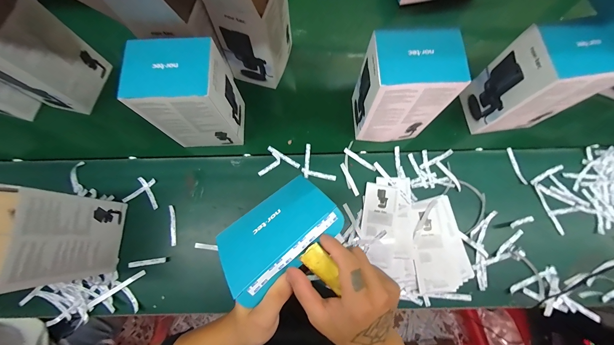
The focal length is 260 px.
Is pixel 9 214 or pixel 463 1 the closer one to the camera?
pixel 9 214

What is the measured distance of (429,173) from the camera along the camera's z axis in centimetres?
62.0

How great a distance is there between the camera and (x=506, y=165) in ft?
2.06

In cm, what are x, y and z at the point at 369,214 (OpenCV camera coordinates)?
(14.2, 9.6, 58.9)

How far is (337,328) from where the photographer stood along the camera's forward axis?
25.7cm

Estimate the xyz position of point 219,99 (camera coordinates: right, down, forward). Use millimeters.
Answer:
(-159, -132, 472)

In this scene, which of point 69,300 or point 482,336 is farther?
point 482,336

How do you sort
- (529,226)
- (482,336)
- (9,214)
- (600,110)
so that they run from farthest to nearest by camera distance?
1. (482,336)
2. (600,110)
3. (529,226)
4. (9,214)

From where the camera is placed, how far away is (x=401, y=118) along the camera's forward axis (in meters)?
0.53

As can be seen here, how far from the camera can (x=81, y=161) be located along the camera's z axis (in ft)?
2.07

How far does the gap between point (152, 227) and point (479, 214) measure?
29.38 inches

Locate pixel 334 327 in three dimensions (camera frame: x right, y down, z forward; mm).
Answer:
(27, 153, 258)

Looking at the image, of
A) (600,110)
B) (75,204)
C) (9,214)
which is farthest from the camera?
(600,110)

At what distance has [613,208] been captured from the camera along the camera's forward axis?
0.59 m

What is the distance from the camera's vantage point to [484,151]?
2.107ft

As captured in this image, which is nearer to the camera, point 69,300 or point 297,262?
point 297,262

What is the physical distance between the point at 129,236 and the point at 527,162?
93.7 centimetres

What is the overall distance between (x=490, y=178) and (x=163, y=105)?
73.8 cm

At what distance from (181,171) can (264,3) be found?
16.01 inches

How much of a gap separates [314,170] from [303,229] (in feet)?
1.14

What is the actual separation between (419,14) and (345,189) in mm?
600

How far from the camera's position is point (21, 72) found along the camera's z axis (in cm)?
51.7

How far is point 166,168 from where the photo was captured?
623mm
